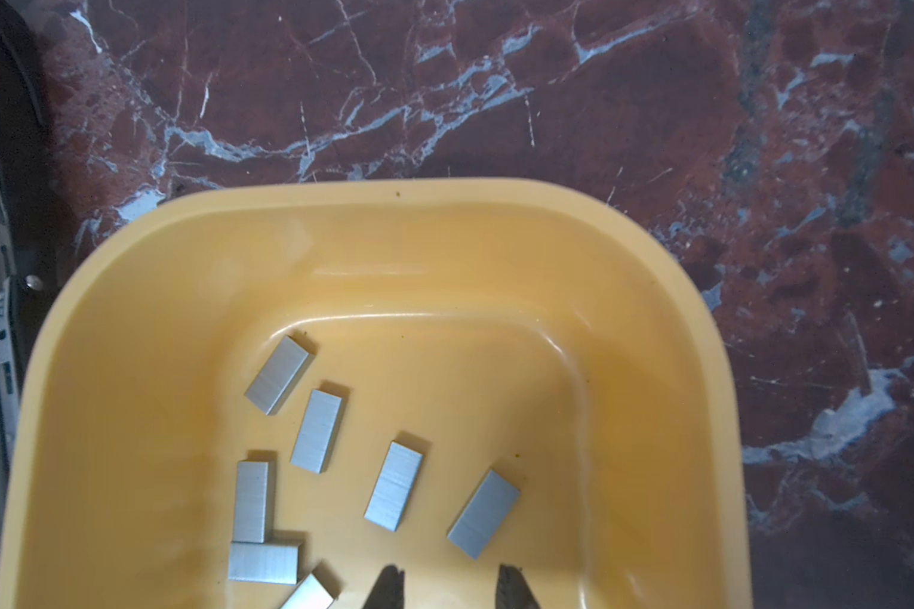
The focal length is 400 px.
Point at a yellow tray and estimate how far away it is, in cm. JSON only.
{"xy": [513, 333], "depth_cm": 15.0}
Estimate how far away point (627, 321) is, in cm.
10.9
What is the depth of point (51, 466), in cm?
10.2
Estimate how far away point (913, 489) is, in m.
0.137
